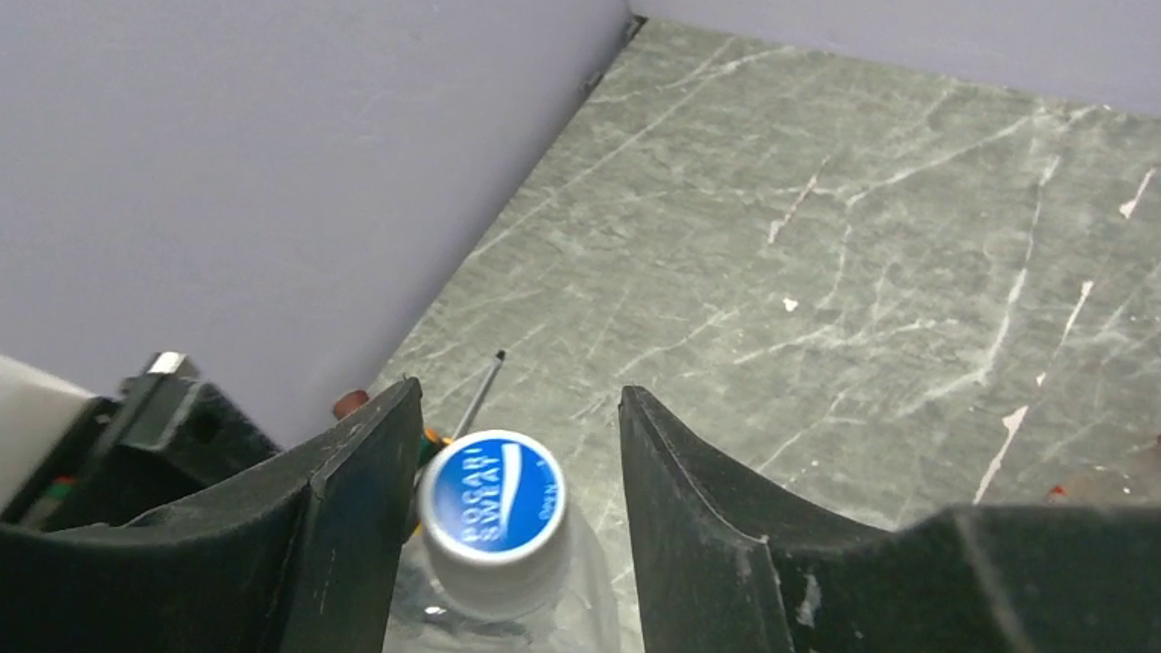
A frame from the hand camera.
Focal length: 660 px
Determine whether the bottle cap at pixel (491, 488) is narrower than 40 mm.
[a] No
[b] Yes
[b]

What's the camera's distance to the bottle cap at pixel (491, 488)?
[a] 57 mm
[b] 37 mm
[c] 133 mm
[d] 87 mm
[c]

